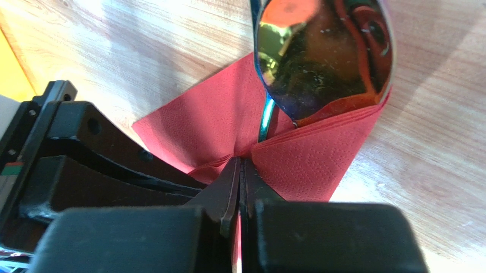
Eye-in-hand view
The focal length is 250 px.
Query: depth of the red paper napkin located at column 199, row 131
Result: approx. 158 millimetres
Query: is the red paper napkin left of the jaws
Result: yes
